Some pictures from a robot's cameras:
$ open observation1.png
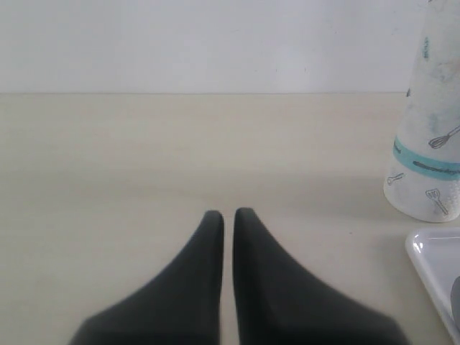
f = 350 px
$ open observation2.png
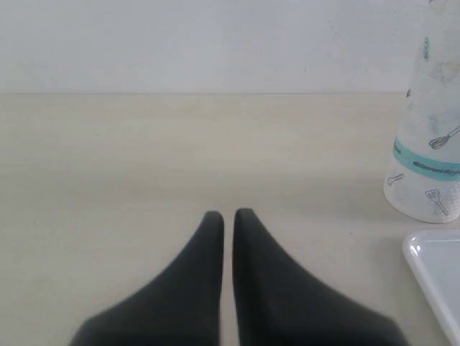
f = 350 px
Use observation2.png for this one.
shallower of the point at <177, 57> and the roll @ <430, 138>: roll @ <430, 138>
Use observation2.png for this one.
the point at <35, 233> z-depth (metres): 0.38
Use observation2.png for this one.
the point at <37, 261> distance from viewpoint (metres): 0.35
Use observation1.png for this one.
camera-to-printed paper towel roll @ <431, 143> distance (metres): 0.34
